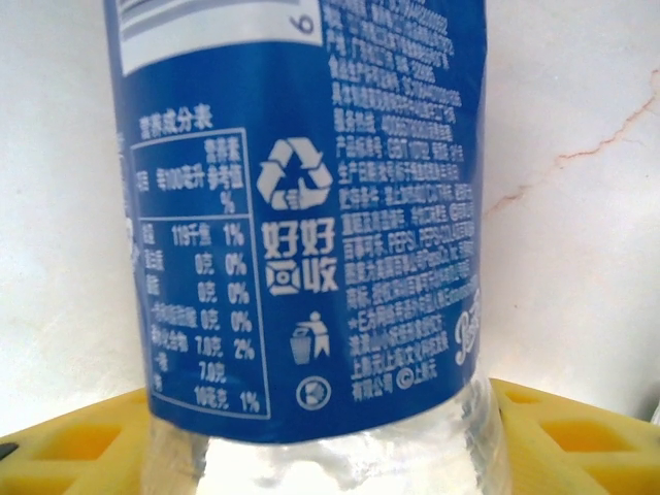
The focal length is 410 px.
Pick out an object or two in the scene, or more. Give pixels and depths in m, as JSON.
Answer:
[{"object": "blue-labelled bottle", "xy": [309, 207], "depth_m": 0.051}]

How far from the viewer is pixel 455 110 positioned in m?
0.065

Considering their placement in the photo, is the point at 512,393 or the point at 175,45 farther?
the point at 512,393

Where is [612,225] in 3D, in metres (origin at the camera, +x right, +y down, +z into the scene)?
(0.078, -0.006, 0.111)

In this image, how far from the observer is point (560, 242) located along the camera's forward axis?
0.110 meters

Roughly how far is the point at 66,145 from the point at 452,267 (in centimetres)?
8.9

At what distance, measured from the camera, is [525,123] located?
0.105 meters

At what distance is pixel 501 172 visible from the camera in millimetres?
105

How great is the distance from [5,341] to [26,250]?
0.075 feet

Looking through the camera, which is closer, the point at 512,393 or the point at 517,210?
the point at 512,393

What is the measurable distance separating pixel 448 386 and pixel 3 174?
0.343 feet

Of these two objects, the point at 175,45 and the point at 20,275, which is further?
the point at 20,275

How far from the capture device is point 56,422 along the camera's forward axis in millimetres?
70

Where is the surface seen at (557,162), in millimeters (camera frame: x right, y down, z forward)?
(60, -22, 107)

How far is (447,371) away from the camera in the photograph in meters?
0.064

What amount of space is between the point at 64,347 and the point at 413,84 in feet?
0.324

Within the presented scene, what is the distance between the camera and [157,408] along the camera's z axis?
0.062 meters

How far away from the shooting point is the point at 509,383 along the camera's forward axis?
85 mm
